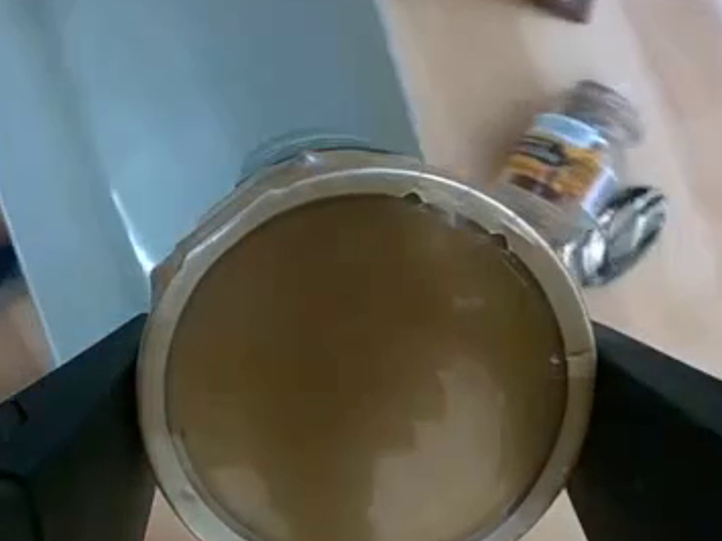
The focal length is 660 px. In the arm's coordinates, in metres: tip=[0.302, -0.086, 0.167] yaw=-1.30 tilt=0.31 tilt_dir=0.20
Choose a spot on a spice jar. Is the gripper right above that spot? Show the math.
Spice jar: at (363, 405)
Spot straight below the gripper: (366, 348)
Offset right in the picture ≈ -0.003 m
Offset up in the picture ≈ -0.001 m
Picture right, in the arm's axes = (cos(yaw), sin(yaw)) = (cos(-1.30), sin(-1.30)) = (0.267, -0.964)
Picture up, in the arm's axes = (-sin(yaw), cos(yaw)) = (0.964, 0.267)
Move = offset right × picture right + offset up × picture up = -0.003 × (0.267, -0.964) + (-0.001) × (0.964, 0.267) = (-0.002, 0.003) m
New position = tip + move = (0.302, -0.086) + (-0.002, 0.003) = (0.300, -0.083) m
Length of the move = √((-0.002)² + 0.003²) = 0.004 m
Lined up (within 0.02 m)? 0.004 < 0.02, so yes
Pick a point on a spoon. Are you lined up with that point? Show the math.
Spoon: at (627, 222)
Spot straight below the gripper: (366, 348)
Offset right in the picture ≈ 0.131 m
Offset up in the picture ≈ 0.018 m
Picture right, in the arm's axes = (cos(yaw), sin(yaw)) = (cos(-1.30), sin(-1.30)) = (0.267, -0.964)
Picture up, in the arm's axes = (-sin(yaw), cos(yaw)) = (0.964, 0.267)
Move = offset right × picture right + offset up × picture up = 0.131 × (0.267, -0.964) + 0.018 × (0.964, 0.267) = (0.052, -0.121) m
New position = tip + move = (0.302, -0.086) + (0.052, -0.121) = (0.354, -0.207) m
Length of the move = √(0.052² + (-0.121)²) = 0.132 m
Lined up (within 0.02 m)? 0.132 ≥ 0.02, so no
